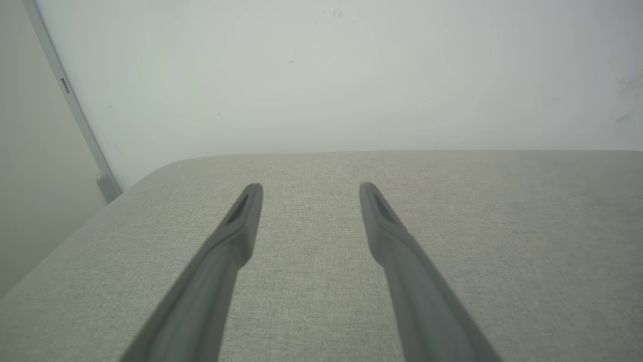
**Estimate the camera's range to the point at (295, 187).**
I'd estimate 372 millimetres.

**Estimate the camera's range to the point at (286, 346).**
I'd estimate 185 millimetres.

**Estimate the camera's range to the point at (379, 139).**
I'd estimate 651 millimetres.

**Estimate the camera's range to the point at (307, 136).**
I'd estimate 662 millimetres.

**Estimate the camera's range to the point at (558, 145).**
I'd estimate 630 millimetres.

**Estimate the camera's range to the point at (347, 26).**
I'd estimate 539 millimetres.

